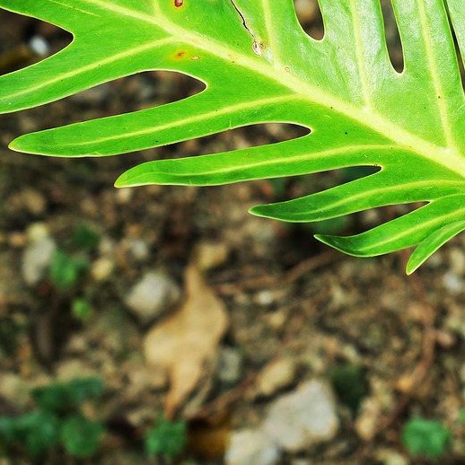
| estimated depth of the small green plant at pixel [48, 423] (cm) | 104.8 |
| range the small green plant at pixel [48, 423] to point [330, 109] (cm) | 45.8 |
| the fallen leaf fragment at pixel [187, 338] distance to camera (cm) | 112.1 |
| the lobed green leaf at pixel [297, 68] to the pebble at pixel [302, 416] dist (cm) | 44.9 |
| depth at the lobed green leaf at pixel [297, 68] (cm) | 70.9 |
| depth reading for point [297, 341] (cm) | 112.9 |
